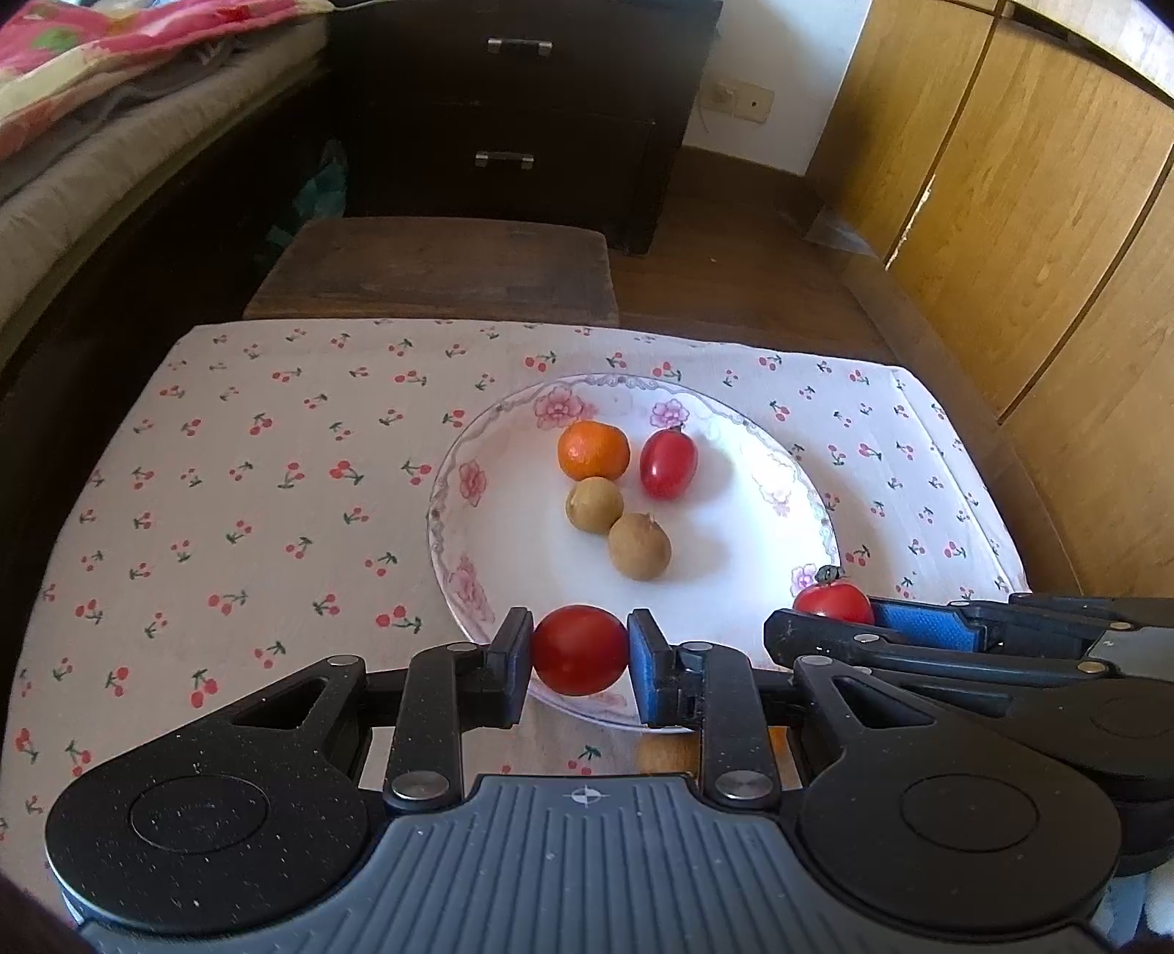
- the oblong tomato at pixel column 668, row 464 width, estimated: 2.9 cm
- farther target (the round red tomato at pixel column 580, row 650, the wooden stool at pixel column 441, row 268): the wooden stool
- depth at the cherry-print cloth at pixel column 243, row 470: 24.6 cm
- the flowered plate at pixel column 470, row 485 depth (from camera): 24.1 cm
